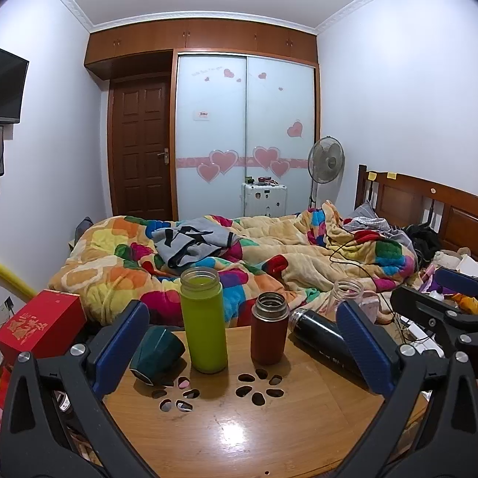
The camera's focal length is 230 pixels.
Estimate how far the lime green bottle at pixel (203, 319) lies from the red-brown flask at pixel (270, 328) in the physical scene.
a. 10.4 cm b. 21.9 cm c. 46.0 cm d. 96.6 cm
a
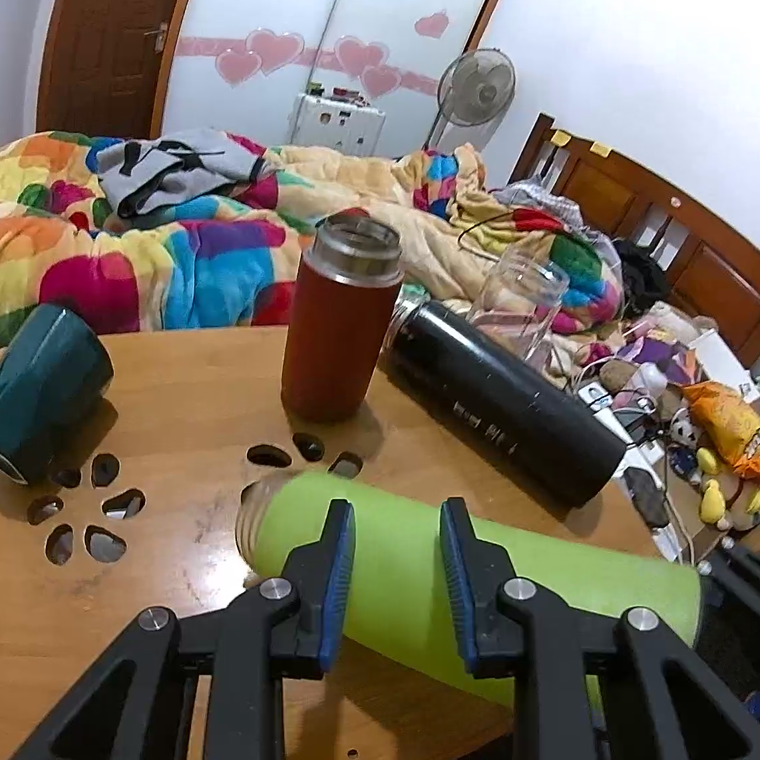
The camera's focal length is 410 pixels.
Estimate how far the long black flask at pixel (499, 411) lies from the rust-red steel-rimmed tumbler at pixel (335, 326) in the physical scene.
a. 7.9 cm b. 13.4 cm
b
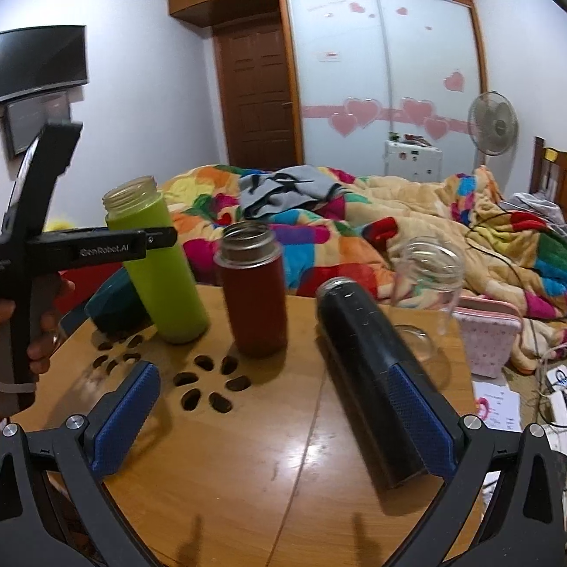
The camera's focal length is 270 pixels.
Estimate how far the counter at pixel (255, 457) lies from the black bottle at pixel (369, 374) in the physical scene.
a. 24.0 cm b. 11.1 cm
b
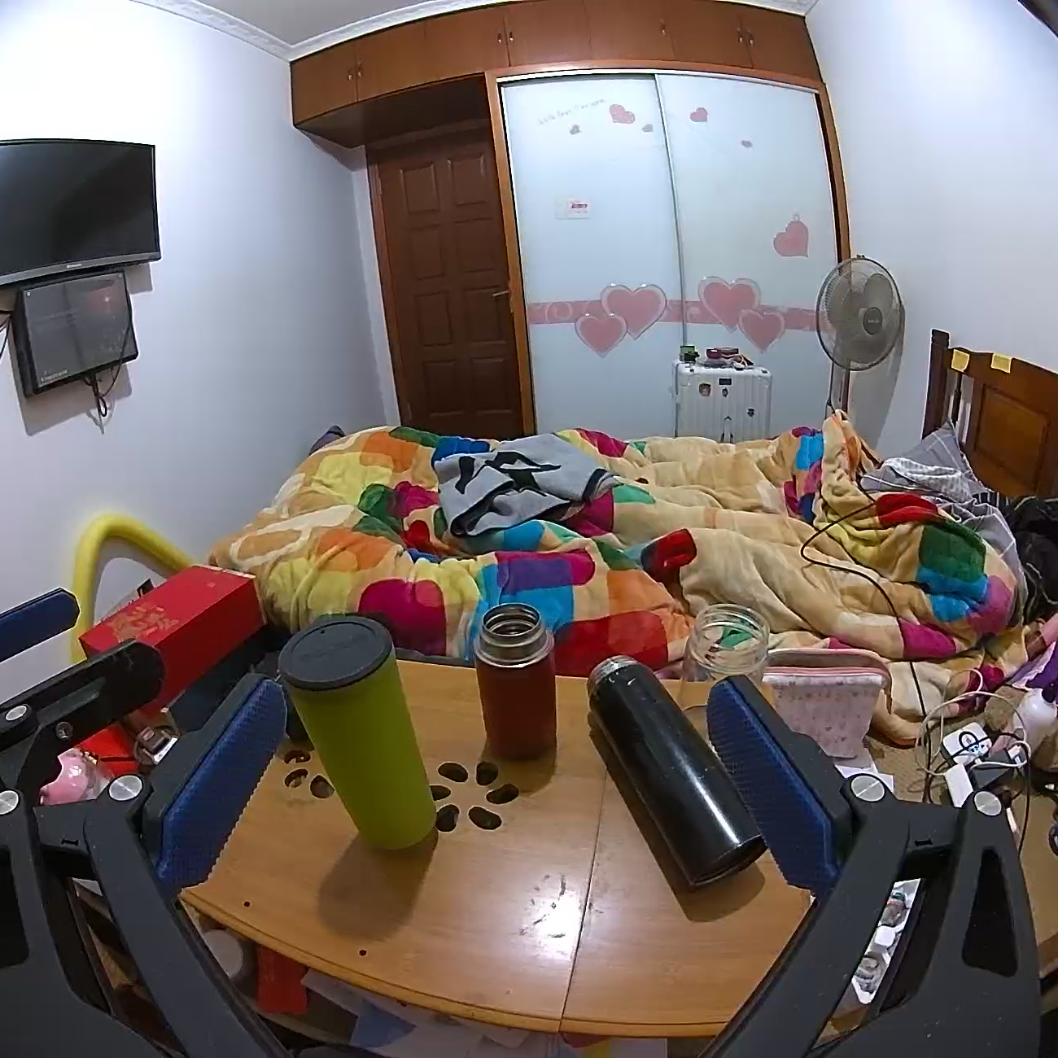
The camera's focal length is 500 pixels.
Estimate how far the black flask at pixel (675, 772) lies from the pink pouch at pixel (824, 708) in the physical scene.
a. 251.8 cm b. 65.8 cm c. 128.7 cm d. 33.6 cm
d
